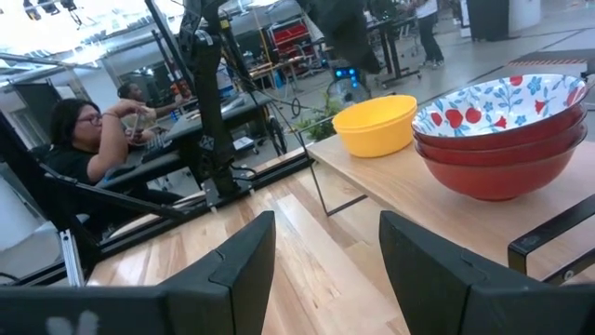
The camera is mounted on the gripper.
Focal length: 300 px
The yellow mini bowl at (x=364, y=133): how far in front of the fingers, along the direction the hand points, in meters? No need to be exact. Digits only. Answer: 0.29
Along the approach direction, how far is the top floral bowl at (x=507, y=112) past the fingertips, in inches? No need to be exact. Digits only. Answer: 7
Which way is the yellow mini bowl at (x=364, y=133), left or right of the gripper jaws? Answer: right
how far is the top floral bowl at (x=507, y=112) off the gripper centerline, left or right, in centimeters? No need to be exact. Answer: right: 18
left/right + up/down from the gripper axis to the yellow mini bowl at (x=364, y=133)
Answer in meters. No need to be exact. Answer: right: 0.08, then down: 0.04
